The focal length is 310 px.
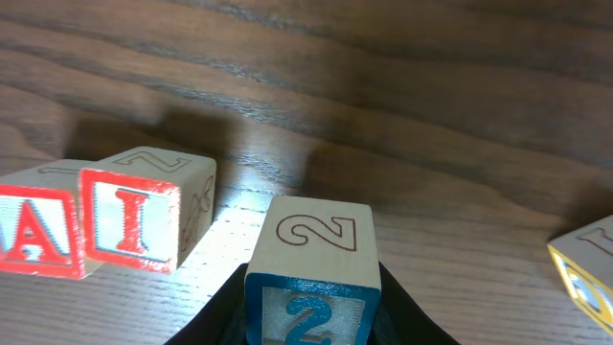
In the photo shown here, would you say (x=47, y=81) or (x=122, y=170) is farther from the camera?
(x=47, y=81)

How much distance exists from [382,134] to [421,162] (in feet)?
0.057

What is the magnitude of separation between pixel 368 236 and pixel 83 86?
112 mm

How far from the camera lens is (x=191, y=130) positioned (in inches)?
4.45

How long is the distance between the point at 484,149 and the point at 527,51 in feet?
0.109

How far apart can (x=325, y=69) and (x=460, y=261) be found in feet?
0.290

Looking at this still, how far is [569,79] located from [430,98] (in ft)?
0.145

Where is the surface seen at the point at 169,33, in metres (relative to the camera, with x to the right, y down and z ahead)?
(-0.046, -0.047, 0.105)

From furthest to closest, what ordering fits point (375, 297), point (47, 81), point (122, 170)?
point (47, 81) → point (122, 170) → point (375, 297)

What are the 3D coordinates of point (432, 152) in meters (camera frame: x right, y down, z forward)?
(0.045, -0.006, 0.109)

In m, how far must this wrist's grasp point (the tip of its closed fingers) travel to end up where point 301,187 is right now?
0.036

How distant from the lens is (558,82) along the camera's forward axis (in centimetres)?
10.1

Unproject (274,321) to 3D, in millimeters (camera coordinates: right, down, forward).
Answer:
(-7, 38, 77)

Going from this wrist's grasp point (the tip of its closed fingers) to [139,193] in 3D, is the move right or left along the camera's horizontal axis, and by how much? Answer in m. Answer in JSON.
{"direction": "left", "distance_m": 0.047}

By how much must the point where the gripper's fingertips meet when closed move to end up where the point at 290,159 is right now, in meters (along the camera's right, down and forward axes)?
(-0.005, -0.039, 0.019)

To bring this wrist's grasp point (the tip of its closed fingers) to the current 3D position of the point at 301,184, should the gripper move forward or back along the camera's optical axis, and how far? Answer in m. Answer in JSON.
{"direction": "forward", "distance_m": 0.021}

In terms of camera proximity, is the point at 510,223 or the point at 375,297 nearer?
the point at 375,297

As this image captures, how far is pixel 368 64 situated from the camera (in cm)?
10.3

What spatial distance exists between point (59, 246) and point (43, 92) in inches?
2.32

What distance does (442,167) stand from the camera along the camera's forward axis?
0.362 feet

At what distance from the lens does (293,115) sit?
0.359 feet

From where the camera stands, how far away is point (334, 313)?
74 millimetres

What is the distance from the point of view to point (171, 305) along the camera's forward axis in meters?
0.134

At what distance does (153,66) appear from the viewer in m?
0.108

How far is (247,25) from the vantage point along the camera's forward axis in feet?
0.337

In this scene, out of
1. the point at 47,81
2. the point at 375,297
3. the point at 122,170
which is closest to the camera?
the point at 375,297
